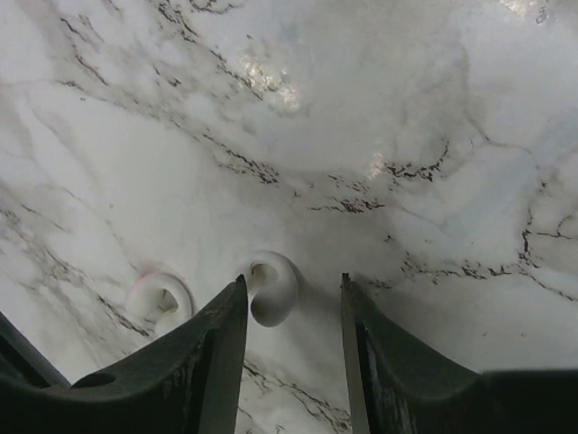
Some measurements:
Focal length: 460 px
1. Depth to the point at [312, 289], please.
approx. 15.7 centimeters
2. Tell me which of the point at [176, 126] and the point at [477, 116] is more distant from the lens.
the point at [176, 126]
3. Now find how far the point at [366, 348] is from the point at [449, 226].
approx. 5.6 centimeters
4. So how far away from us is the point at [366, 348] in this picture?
approx. 9.0 centimeters
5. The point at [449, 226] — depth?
approx. 13.0 centimeters
